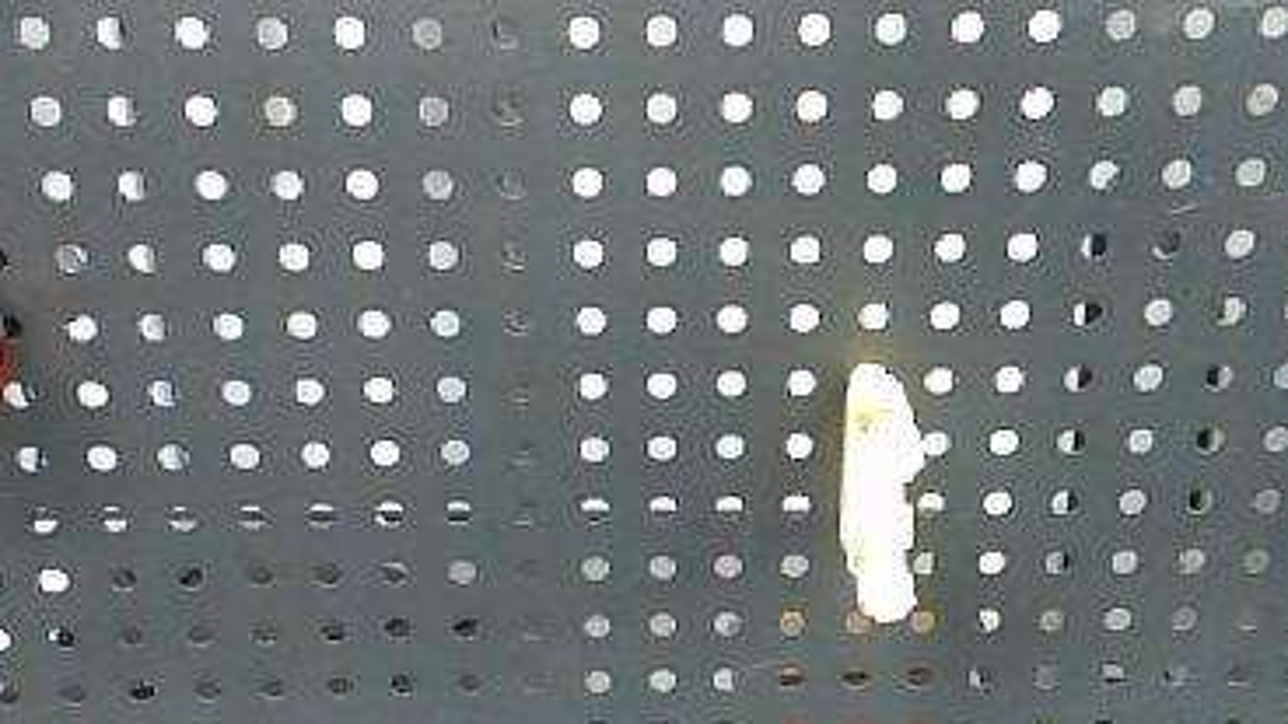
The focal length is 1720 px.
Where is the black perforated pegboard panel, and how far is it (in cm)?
(372, 512), 40.0 cm
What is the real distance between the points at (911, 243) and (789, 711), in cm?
12.2
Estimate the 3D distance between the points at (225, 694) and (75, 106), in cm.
14.3
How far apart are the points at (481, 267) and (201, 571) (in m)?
0.100
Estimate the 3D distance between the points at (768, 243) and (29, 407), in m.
0.169
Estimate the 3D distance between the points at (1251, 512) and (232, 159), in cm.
24.5
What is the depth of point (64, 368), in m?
0.381
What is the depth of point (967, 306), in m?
0.381
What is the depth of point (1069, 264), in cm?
37.6
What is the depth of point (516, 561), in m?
0.408
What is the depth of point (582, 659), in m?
0.420
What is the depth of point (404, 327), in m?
0.379
